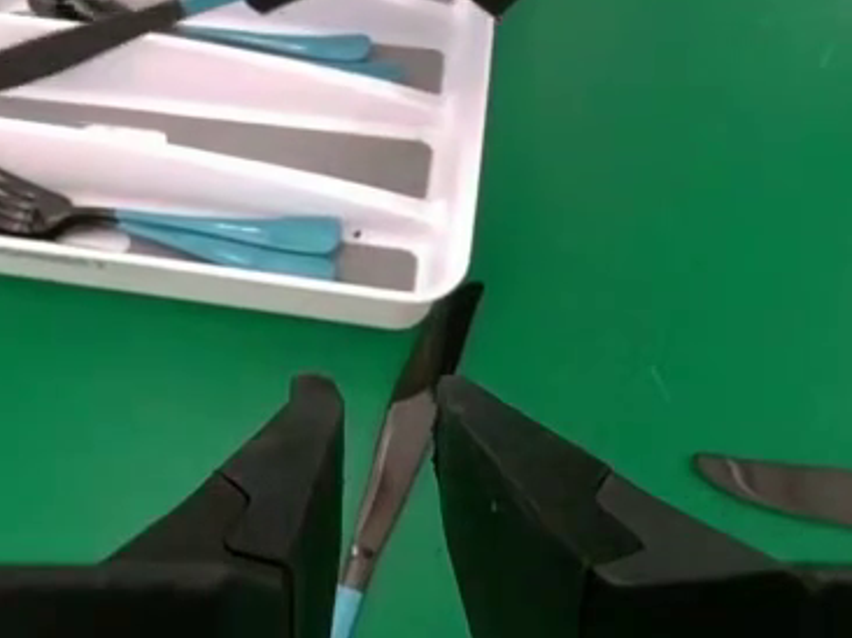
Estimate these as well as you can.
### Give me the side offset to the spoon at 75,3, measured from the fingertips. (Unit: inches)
5.3 in to the left

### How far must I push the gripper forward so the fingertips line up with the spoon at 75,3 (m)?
0.307 m

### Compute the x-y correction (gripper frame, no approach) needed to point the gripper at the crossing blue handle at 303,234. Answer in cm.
1.9 cm to the left, 3.1 cm down

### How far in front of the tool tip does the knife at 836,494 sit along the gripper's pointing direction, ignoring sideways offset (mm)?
127 mm

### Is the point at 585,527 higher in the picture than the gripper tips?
no

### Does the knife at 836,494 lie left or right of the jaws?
right

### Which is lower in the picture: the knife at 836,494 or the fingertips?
the knife at 836,494

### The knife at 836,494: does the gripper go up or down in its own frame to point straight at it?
down

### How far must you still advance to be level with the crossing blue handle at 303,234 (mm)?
208 mm

